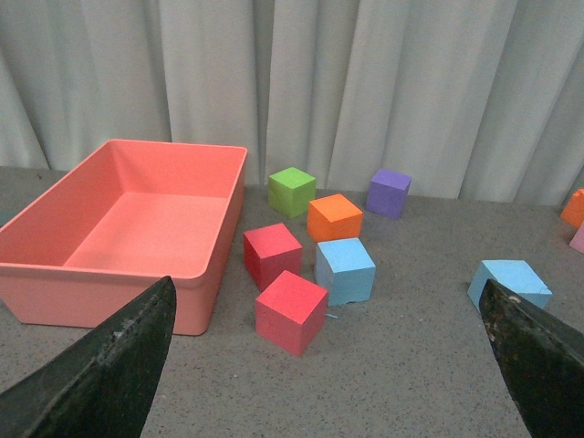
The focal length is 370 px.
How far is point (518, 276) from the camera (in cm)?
45.2
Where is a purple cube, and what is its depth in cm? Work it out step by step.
Pixel: (390, 186)
Edge pixels: (381, 214), (393, 171)
Span in pixels = √((393 − 381)² + (214 − 171)²) = 45 px
Physical span ≈ 7.9 cm
Depth = focal length × physical span ÷ span in pixels = 370 × 7.9 ÷ 45 = 65.0 cm
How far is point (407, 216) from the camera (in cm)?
66.8
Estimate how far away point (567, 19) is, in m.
0.55
